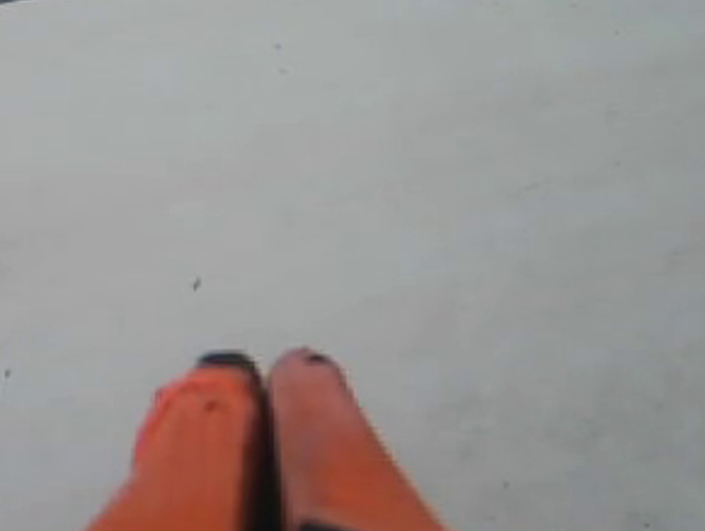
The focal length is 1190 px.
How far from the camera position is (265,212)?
531 mm

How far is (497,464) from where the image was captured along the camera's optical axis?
1.472ft

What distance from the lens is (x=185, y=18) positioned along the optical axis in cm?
62.6

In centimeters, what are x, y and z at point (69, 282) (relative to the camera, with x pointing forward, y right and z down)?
(50.6, -12.1, 0.8)

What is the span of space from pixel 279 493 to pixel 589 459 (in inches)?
14.35

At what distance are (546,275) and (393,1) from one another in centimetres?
20.0

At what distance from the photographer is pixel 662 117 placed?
56.9 cm

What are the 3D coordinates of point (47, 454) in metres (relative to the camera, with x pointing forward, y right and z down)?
(0.452, -0.115, 0.070)

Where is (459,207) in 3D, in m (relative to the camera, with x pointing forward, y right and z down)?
(0.532, 0.047, -0.026)

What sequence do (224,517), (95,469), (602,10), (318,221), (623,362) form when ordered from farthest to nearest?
1. (602,10)
2. (318,221)
3. (623,362)
4. (95,469)
5. (224,517)

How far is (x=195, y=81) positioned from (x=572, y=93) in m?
0.186

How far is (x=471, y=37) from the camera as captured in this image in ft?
2.003

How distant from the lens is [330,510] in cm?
9.0

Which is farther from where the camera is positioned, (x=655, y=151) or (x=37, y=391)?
(x=655, y=151)

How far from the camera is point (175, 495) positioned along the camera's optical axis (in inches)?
3.52

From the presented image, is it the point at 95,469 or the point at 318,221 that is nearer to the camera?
the point at 95,469

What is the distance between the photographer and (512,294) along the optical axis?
0.500 meters

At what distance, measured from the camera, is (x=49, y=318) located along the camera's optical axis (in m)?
0.494

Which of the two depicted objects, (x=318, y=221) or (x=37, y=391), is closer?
(x=37, y=391)

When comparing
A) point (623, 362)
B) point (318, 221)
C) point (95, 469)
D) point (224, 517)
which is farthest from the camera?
point (318, 221)

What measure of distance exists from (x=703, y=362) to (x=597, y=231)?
0.074m

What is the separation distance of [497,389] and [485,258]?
66 millimetres

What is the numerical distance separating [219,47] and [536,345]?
23.7 centimetres
